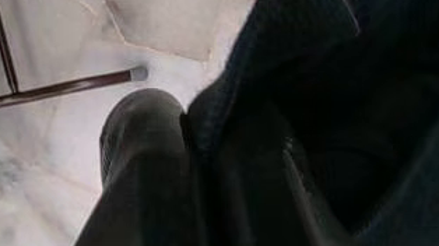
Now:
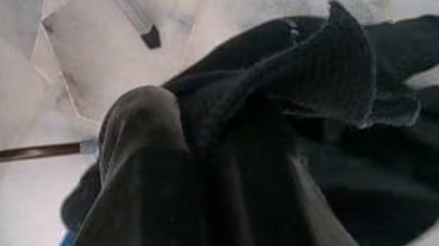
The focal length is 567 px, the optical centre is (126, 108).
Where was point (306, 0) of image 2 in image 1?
out of view
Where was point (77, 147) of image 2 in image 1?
[127, 75]
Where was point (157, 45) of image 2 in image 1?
out of view
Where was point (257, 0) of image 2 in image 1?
out of view
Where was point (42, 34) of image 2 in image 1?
out of view
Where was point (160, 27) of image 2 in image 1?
out of view
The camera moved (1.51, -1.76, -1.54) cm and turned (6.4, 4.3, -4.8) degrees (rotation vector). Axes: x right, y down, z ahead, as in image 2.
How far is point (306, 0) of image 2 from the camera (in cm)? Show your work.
Same point in image 1: out of view, so can't triangulate
Depth by eye ~ 79.3 cm
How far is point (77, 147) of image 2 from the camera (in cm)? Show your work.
Same point in image 1: (127, 75)
Lens distortion: small
Corrected for the turn = (127, 75) rotated by (-6.4, -4.3, 4.8) degrees = (84, 137)
Parallax in y = 137 - 147 = -10 px
Pixels from centre = 137 - 108 = 29 px
Depth = (focal length * move down - pixels from centre * move ahead) / parallax = (567 * (-1.76) - 29 * (-1.54)) / (-10) = (-997.92 - (-44.66)) / (-10) = -953.26 / (-10) = 95.3 cm
